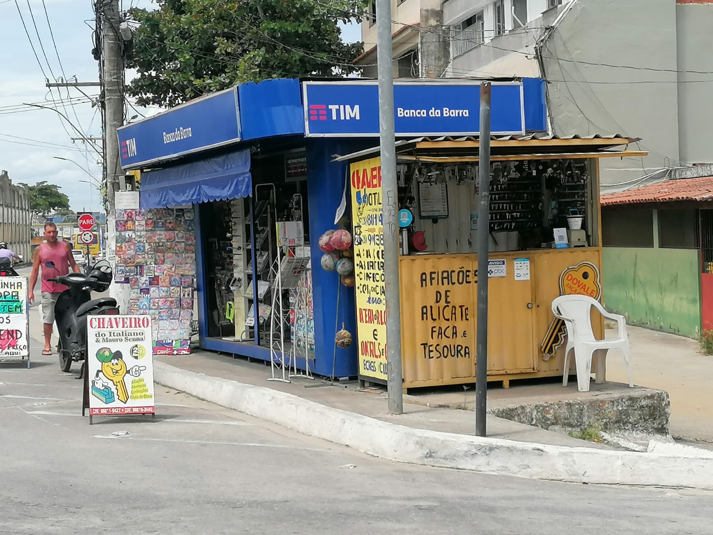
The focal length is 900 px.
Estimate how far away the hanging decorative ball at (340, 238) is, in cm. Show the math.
Edge pixels: (341, 229), (341, 251)
True size ≈ 23.5 cm
Size in the image = 251 − 229 = 22 px
Distance from the camera = focal length × true size ÷ size in the image = 900 × 23.5 ÷ 22 = 961.4 cm
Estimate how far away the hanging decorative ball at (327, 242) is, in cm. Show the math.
Edge pixels: (327, 230), (327, 252)
True size ≈ 23.6 cm
Size in the image = 252 − 230 = 22 px
Distance from the camera = focal length × true size ÷ size in the image = 900 × 23.6 ÷ 22 = 965.5 cm
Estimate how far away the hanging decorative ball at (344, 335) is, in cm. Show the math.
Edge pixels: (343, 323), (343, 348)
True size ≈ 27.2 cm
Size in the image = 348 − 323 = 25 px
Distance from the camera = focal length × true size ÷ size in the image = 900 × 27.2 ÷ 25 = 979.2 cm
